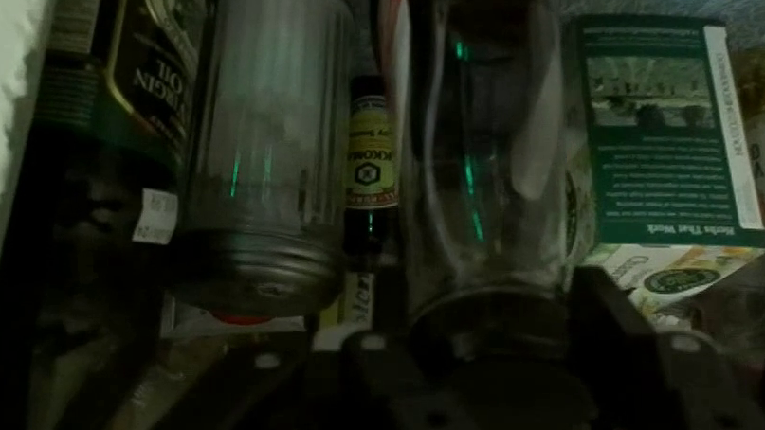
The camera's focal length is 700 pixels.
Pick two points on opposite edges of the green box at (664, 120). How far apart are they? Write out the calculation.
True size ≈ 13.2 cm
Edges: (662, 16), (669, 303)
Apparent size = √((669 - 662)² + (303 - 16)²) = 287 px
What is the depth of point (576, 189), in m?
0.302
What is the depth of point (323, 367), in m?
0.126
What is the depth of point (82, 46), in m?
0.207
